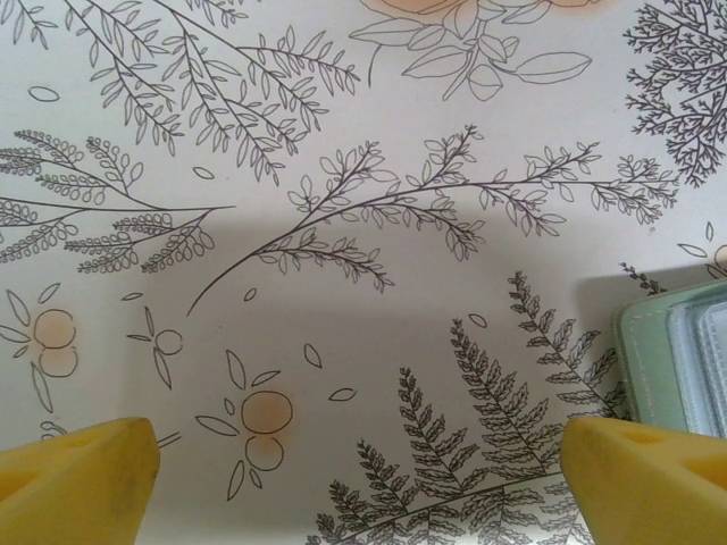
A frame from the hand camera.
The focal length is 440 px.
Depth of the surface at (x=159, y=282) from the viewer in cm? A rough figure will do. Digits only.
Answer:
11
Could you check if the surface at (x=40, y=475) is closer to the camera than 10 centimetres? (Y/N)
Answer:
Y
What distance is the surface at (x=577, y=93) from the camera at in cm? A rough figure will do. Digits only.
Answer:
12
